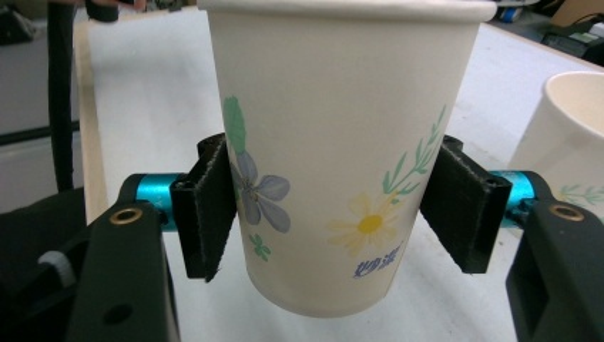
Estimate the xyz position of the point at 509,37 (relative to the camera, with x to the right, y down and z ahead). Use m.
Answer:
(0.282, -0.180, 0.417)

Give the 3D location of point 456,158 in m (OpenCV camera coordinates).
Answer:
(0.041, -0.003, 0.082)

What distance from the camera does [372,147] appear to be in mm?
66

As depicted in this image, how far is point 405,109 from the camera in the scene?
6.3cm

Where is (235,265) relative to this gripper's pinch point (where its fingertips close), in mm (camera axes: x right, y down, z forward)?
(-45, 45, 56)

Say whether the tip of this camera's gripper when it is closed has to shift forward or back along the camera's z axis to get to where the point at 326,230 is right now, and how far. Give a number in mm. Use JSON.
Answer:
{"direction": "back", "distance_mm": 35}

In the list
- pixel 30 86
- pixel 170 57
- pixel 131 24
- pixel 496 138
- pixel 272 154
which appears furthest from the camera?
pixel 30 86

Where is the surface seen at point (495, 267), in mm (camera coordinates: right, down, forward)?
(107, 54, 170)

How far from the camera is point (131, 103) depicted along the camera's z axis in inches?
11.06

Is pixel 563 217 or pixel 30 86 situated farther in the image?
pixel 30 86

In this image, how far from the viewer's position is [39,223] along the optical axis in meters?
0.30

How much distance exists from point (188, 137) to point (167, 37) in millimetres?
218

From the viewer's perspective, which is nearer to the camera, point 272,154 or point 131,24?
point 272,154

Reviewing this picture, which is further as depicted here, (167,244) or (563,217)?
(167,244)

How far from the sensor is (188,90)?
0.980ft

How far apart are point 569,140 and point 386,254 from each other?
0.12 m

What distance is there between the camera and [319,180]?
71mm

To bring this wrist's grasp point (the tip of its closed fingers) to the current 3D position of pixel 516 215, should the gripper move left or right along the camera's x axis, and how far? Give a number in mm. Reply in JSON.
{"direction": "right", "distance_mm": 43}

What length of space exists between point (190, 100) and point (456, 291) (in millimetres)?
256

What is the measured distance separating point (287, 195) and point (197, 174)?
23 millimetres

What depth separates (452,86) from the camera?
2.66 inches

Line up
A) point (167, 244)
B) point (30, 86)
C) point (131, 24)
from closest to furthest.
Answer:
1. point (167, 244)
2. point (131, 24)
3. point (30, 86)

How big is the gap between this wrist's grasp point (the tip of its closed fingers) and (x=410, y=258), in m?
0.09

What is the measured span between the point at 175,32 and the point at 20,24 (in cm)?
216.0

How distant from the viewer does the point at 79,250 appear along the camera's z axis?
0.07m

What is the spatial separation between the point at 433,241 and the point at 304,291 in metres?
0.12

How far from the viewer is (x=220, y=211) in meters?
0.08
